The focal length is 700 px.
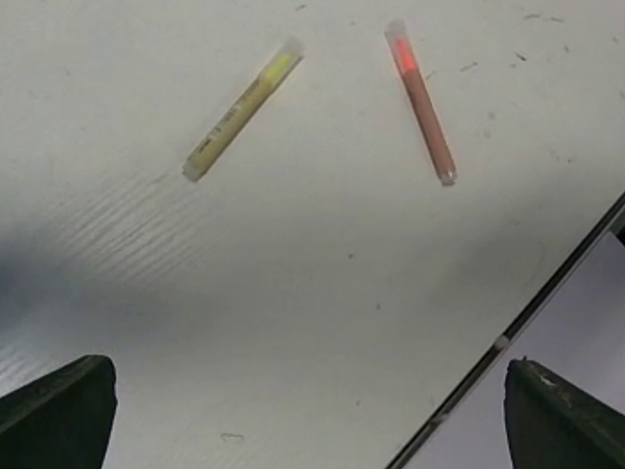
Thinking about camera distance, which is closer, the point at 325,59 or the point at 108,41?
the point at 108,41

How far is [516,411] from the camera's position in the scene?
134 mm

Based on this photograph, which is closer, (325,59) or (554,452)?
(554,452)

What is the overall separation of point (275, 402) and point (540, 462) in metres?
0.28

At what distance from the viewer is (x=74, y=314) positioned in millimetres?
372

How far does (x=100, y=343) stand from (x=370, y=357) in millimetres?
153

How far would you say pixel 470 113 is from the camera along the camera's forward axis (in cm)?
49.7

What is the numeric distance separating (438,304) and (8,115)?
0.28m

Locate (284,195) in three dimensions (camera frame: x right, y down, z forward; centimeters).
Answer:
(-1.7, -2.3, 43.3)

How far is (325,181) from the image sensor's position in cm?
44.5

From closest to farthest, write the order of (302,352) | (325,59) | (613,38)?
(302,352) < (325,59) < (613,38)

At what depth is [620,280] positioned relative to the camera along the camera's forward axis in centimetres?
48.1

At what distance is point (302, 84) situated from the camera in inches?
18.30

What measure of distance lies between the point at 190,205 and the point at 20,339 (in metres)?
0.12

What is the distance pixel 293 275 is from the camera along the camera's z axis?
1.364 feet

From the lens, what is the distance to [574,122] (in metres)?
0.52

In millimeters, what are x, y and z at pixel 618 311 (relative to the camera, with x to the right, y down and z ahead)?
(210, 53, 471)

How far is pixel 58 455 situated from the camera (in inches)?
4.66

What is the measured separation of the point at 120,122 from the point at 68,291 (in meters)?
0.11

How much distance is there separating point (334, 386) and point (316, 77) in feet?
0.67

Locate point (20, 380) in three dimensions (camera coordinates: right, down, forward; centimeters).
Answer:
(-14.8, 7.5, 35.4)

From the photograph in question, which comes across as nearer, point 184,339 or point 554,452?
point 554,452

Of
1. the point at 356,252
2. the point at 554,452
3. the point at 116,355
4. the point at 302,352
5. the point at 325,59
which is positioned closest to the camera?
the point at 554,452
